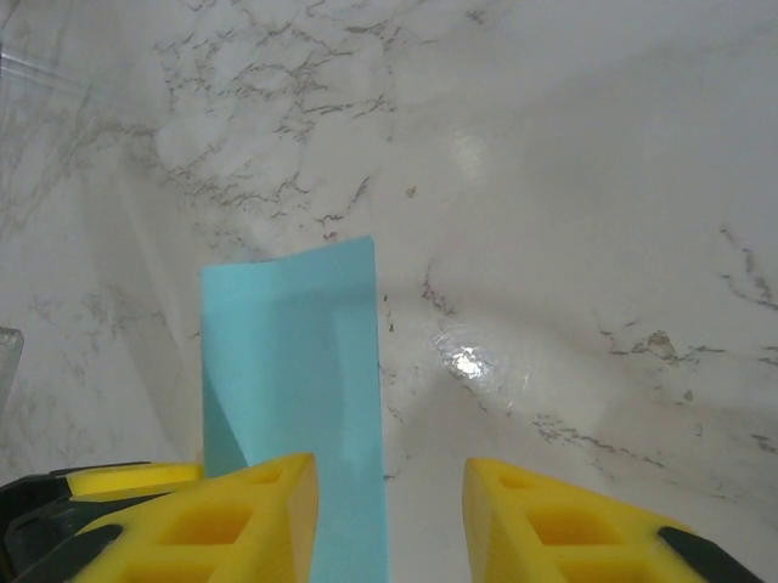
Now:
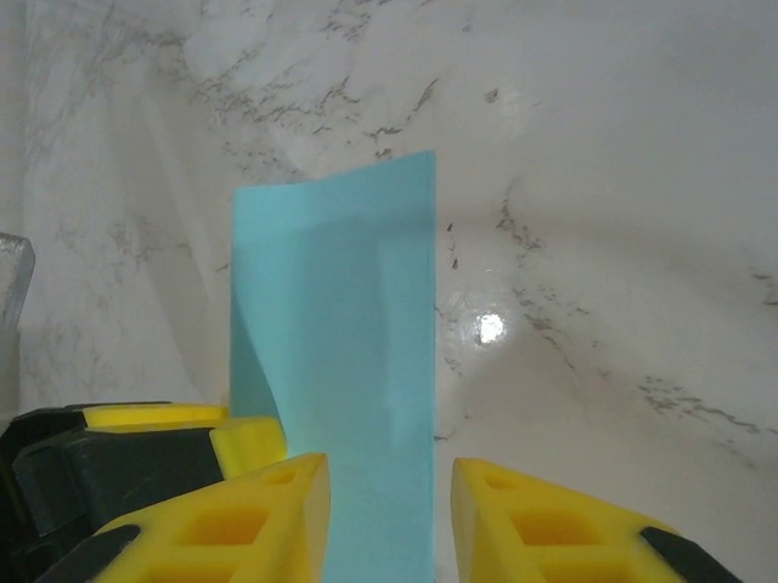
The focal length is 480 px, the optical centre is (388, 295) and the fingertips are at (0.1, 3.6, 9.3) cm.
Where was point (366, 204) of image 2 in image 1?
[320, 279]
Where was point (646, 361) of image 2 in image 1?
[536, 401]
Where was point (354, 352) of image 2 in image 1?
[315, 406]
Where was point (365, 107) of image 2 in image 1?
[313, 197]
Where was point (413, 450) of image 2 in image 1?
[368, 489]
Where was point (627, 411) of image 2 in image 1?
[526, 442]
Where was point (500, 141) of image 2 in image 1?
[419, 228]
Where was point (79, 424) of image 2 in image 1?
[64, 493]
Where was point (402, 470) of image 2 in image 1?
[360, 509]
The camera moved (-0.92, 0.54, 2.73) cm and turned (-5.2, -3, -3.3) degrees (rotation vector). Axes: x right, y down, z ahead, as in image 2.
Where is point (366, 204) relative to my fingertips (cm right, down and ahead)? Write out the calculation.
In image 1: (320, 279)
Lens distortion: small
Without the rotation = (320, 279) rotated by (5.2, 3, 3.3) degrees = (347, 232)
Disparity in y = 232 - 204 = 28 px
Pixels from centre = 232 - 295 = -63 px
Depth = (focal length * move down - pixels from centre * move ahead) / disparity = (480 * 0.54 - (-63) * 2.73) / 28 = (259.2 - (-171.99)) / 28 = 431.19 / 28 = 15.4 cm
Right of the camera = (x - centre x) * depth / focal length = (366 - 388) * 15.4 / 480 = -0.7 cm
Down from the camera = (y - centre y) * depth / focal length = (204 - 295) * 15.4 / 480 = -2.9 cm
From the fingertips = (right, down, depth) - fingertips = (-0.7, -2.9, 15.4) - (0.1, 3.6, 9.3) = (-0.8, -6.5, 6.1) cm
Between the fingers? no
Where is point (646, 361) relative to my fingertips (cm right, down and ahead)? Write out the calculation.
In image 1: (536, 401)
Lens distortion: small
Without the rotation = (536, 401) rotated by (5.2, 3, 3.3) degrees = (556, 367)
Disparity in x = 556 - 646 = -90 px
Pixels from centre = 556 - 388 = 168 px
Depth = (focal length * move right - pixels from centre * move ahead) / disparity = (480 * (-0.92) - 168 * 2.73) / (-90) = (-441.6 - 458.64) / (-90) = -900.24 / (-90) = 10.0 cm
Right of the camera = (x - centre x) * depth / focal length = (646 - 388) * 10.0 / 480 = 5.4 cm
Down from the camera = (y - centre y) * depth / focal length = (361 - 295) * 10.0 / 480 = 1.4 cm
From the fingertips = (right, down, depth) - fingertips = (5.4, 1.4, 10.0) - (0.1, 3.6, 9.3) = (5.3, -2.2, 0.7) cm
Between the fingers? no
